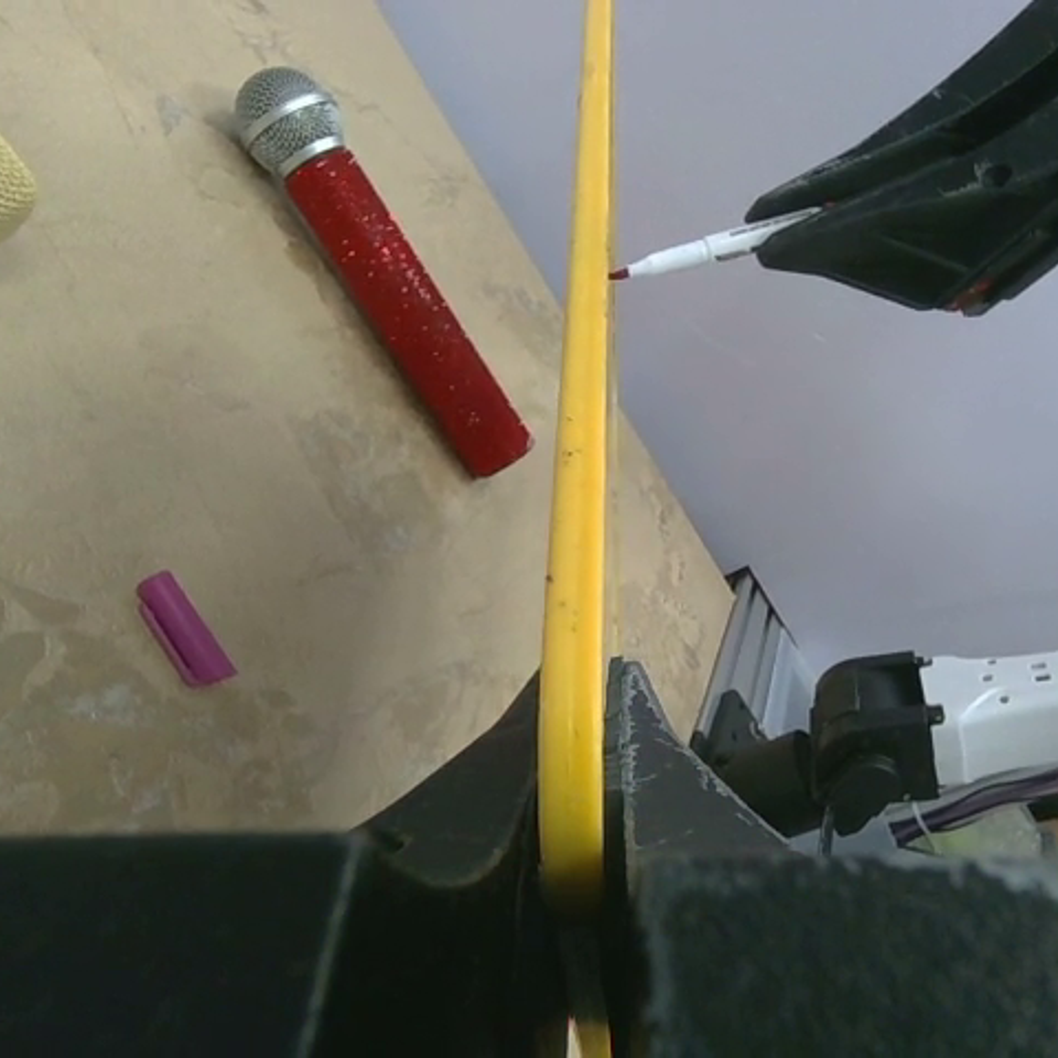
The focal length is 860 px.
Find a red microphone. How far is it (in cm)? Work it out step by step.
Position in the image: (287, 115)
Opposite edges: (256, 75), (518, 457)
Span in pixels = sqrt((518 - 256)^2 + (457 - 75)^2) = 463 px
Physical span ≈ 22.6 cm
Distance from the camera = focal length * physical span / span in pixels = 860 * 22.6 / 463 = 42.0 cm
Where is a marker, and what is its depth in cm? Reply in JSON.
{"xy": [743, 241], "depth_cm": 30.4}
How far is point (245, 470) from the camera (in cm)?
34.6
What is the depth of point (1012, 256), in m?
0.311
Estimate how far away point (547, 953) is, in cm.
8.6
